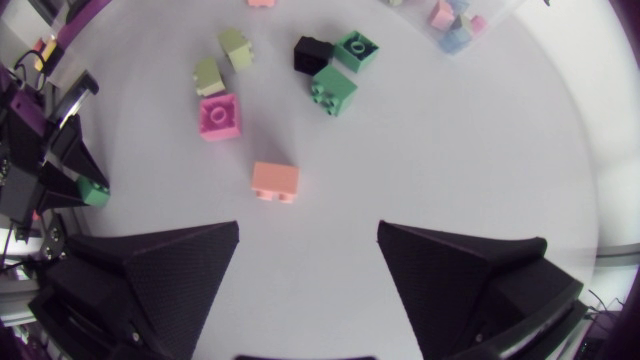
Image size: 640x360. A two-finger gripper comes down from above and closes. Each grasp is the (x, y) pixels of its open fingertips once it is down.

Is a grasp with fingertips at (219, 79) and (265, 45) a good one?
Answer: No

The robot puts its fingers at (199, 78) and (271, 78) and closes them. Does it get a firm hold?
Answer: No

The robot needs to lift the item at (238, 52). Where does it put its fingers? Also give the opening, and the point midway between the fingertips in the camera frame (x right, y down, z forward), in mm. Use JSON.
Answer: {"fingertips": [[210, 56], [267, 58]], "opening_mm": 62, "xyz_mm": [-72, -110, 196]}

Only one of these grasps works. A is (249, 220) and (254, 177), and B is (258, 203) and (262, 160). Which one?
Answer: B

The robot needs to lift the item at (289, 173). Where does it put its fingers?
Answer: [[275, 210], [281, 156]]

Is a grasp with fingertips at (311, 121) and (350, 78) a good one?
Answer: Yes

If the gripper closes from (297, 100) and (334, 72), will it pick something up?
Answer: No

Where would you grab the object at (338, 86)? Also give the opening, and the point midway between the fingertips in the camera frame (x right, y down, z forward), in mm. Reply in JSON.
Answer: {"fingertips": [[304, 118], [352, 79]], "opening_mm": 60, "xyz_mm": [17, -62, 190]}

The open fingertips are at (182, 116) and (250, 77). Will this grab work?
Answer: Yes

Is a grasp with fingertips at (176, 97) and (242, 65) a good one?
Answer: No

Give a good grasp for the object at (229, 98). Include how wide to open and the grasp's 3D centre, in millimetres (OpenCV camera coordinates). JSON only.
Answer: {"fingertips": [[194, 111], [251, 93]], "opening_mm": 55, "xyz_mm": [-79, -59, 185]}

